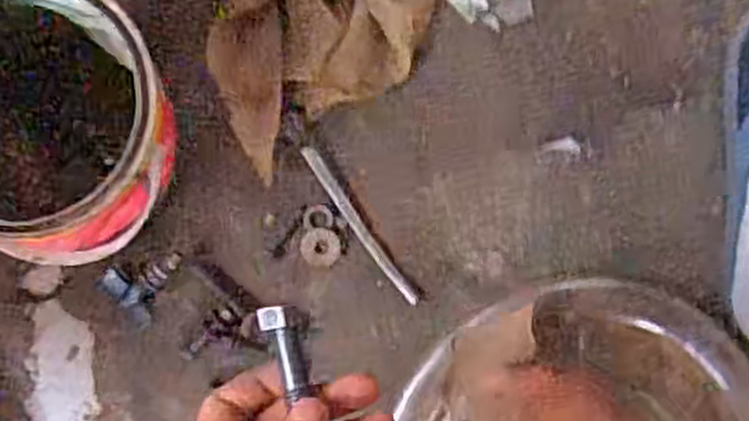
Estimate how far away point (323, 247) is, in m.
0.638
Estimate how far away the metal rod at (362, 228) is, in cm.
64.0
